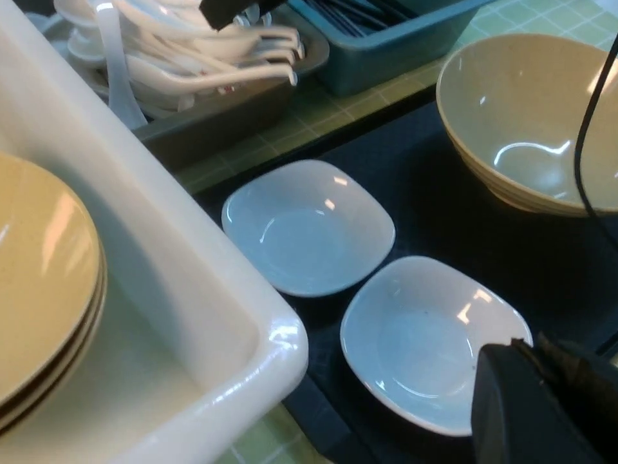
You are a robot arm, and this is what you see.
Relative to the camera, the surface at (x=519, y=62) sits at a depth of 0.568m.
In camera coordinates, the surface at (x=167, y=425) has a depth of 0.249m.
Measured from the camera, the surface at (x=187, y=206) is 0.319m away.
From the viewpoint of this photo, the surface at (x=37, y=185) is 0.381m away.
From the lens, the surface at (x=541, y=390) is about 0.095m away.
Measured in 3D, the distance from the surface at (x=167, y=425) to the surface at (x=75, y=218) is 0.170m.
